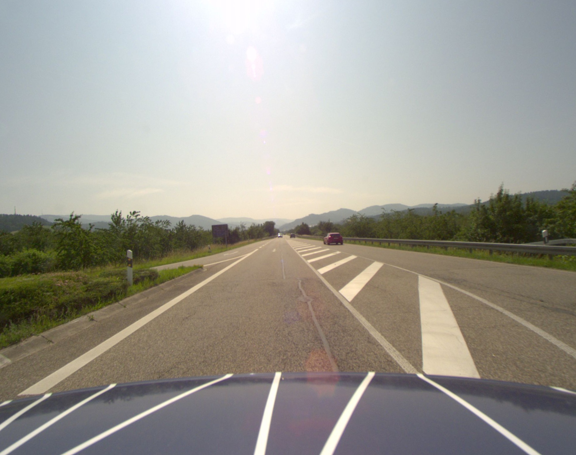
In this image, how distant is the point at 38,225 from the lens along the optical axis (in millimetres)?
50751

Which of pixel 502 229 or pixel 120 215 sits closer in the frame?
pixel 502 229

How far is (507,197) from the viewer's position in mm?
18533

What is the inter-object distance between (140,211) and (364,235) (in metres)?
39.7

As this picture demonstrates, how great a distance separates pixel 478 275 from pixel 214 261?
15047 millimetres

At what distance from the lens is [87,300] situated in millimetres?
5860

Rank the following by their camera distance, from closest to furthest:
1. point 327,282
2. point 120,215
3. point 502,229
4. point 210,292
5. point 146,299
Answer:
point 146,299, point 210,292, point 327,282, point 502,229, point 120,215

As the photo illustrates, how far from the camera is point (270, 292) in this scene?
7.85 metres

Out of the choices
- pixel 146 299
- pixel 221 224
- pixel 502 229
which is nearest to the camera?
pixel 146 299

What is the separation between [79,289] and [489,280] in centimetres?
1166

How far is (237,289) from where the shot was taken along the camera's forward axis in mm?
8461

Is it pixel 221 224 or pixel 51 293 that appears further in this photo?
pixel 221 224

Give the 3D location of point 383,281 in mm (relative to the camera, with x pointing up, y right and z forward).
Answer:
(-1823, 3167, 9285)

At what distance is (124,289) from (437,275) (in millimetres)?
10233

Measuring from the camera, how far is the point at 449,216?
92.0ft

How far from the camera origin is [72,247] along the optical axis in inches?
808

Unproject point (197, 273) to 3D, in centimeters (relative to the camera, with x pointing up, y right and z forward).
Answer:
(-200, -401, 1197)

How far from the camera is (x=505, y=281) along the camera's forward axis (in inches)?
343

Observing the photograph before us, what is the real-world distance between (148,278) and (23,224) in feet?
237

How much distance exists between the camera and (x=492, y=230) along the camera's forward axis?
1960 cm

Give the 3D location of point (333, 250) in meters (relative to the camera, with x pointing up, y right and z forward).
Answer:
(-2.40, 4.67, 29.15)

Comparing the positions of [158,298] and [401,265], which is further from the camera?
[401,265]

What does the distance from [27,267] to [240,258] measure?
18.7 m
